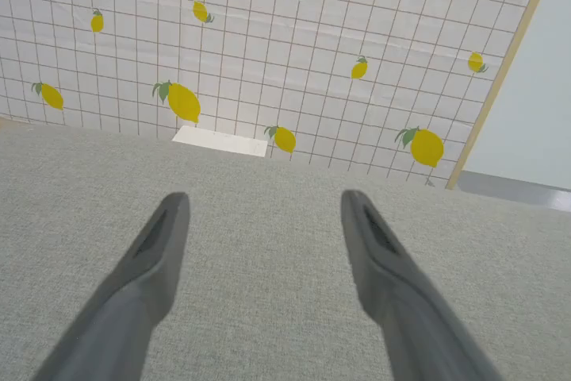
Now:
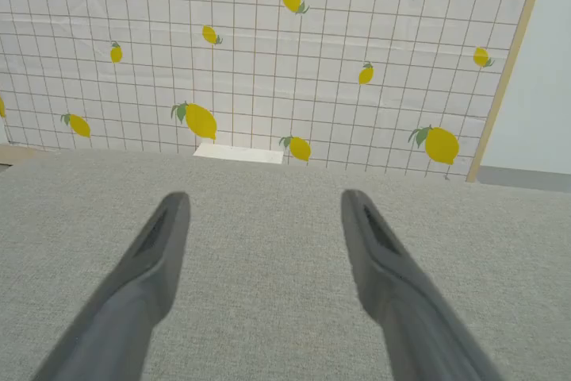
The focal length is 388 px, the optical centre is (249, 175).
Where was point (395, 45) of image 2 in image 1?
[392, 42]
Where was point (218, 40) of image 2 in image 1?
[209, 18]
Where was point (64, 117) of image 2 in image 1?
[36, 86]
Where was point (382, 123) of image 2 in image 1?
[371, 120]
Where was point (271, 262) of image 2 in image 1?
[271, 273]
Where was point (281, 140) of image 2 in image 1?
[267, 129]
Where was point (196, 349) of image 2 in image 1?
[189, 377]
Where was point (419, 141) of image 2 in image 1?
[406, 142]
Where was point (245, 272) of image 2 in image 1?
[243, 284]
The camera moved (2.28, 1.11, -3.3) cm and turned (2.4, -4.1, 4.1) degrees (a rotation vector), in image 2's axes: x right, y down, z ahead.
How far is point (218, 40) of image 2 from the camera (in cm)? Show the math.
Same point in image 1: (209, 18)
Lens distortion: small
Without the rotation = (209, 18) rotated by (-2.4, 4.1, -4.1) degrees = (227, 40)
Parallax in x = 227 − 218 = 9 px, too small to triangulate
Estimated depth ≈ 88.9 cm
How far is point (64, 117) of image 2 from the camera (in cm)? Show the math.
Same point in image 1: (36, 86)
Lens distortion: small
Without the rotation = (36, 86) rotated by (-2.4, 4.1, -4.1) degrees = (67, 120)
Parallax in x = 67 − 64 = 3 px, too small to triangulate
Estimated depth ≈ 105.4 cm
